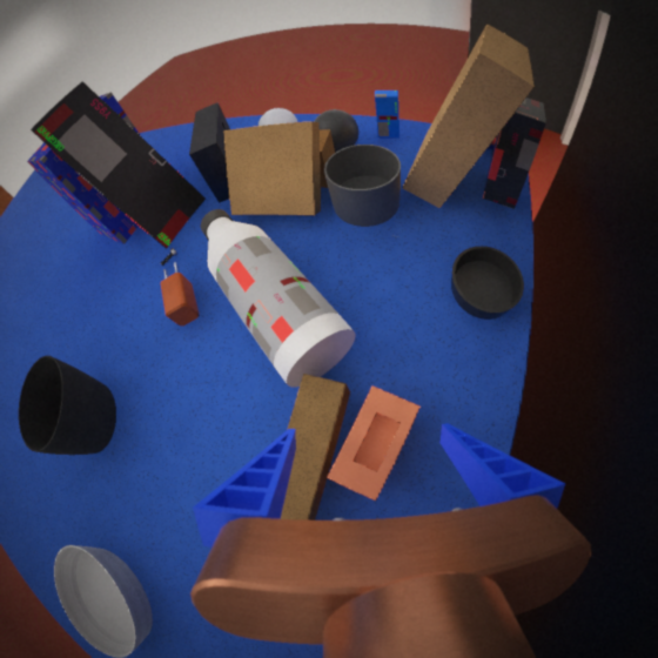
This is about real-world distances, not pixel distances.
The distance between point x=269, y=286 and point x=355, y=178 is 17 cm.
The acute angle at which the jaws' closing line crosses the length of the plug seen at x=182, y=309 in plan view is 66°.
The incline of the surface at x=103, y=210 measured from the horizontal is 90°.
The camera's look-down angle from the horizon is 66°.
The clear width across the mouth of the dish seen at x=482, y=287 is 6 cm.
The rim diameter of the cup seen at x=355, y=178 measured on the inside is 6 cm.
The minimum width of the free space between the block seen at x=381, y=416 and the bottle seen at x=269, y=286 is 4 cm.
